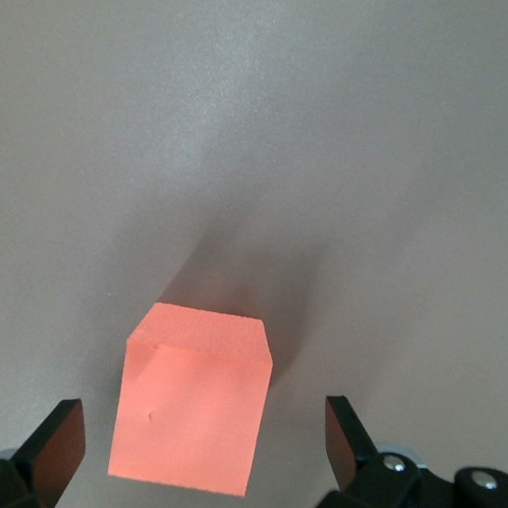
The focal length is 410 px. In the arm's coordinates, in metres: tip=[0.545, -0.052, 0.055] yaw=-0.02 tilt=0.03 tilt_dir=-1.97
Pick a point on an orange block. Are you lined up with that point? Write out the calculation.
Orange block: at (194, 400)
Where the gripper would land: (206, 397)
Offset right in the image ~ -0.005 m
Offset up in the image ~ -0.001 m
Image right, in the arm's axes = (cos(yaw), sin(yaw)) = (cos(-0.02), sin(-0.02)) = (1.000, -0.020)
Image up, in the arm's axes = (-sin(yaw), cos(yaw)) = (0.020, 1.000)
Move = offset right * image right + offset up * image up = -0.005 * (1.000, -0.020) + (-0.001) * (0.020, 1.000) = (-0.005, -0.001) m
Target = tip + move = (0.545, -0.052) + (-0.005, -0.001) = (0.540, -0.053) m
Length of the move = sqrt((-0.005)**2 + (-0.001)**2) = 0.005 m
Lined up (within 0.02 m)? 0.005 < 0.02, so yes
